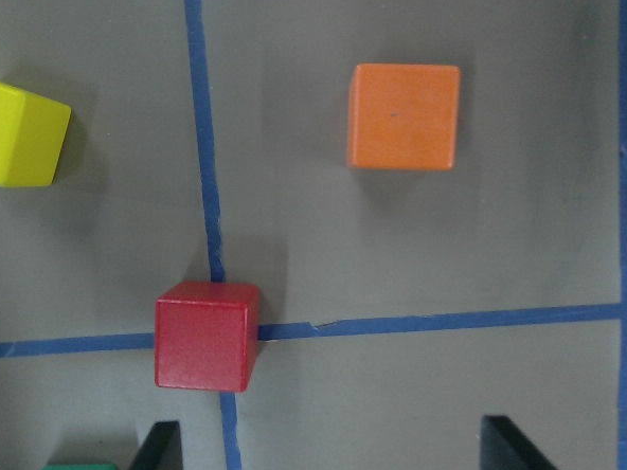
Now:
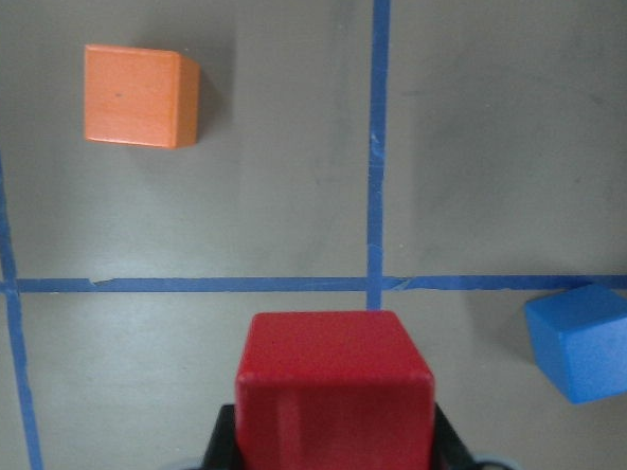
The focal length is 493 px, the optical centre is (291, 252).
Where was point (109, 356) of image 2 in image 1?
[330, 409]
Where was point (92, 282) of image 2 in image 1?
[314, 325]
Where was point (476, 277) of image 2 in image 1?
out of view
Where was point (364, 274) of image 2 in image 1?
[618, 300]
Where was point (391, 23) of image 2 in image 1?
out of view
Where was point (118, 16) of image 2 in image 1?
[351, 44]
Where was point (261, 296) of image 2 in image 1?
[502, 331]
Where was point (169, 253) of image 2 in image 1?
[401, 289]
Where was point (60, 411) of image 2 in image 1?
out of view
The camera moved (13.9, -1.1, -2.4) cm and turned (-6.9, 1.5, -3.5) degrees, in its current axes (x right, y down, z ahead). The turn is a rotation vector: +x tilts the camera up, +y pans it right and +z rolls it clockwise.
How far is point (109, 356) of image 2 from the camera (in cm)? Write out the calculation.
Match in image 1: (330, 409)
Lens distortion: small
Without the rotation = (330, 409) rotated by (6.9, -1.5, 3.5) degrees = (308, 347)
Disparity in x = 308 - 109 = 199 px
Pixels from centre = 308 - 291 = 17 px
Depth = (focal length * move right - pixels from centre * move ahead) / disparity = (493 * 13.9 - 17 * (-2.4)) / 199 = (6852.7 - (-40.8)) / 199 = 6893.5 / 199 = 34.6 cm
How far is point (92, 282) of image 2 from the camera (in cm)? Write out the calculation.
Match in image 1: (314, 325)
Lens distortion: small
Without the rotation = (314, 325) rotated by (6.9, -1.5, 3.5) degrees = (298, 266)
Disparity in x = 298 - 92 = 206 px
Pixels from centre = 298 - 291 = 7 px
Depth = (focal length * move right - pixels from centre * move ahead) / disparity = (493 * 13.9 - 7 * (-2.4)) / 206 = (6852.7 - (-16.8)) / 206 = 6869.5 / 206 = 33.3 cm
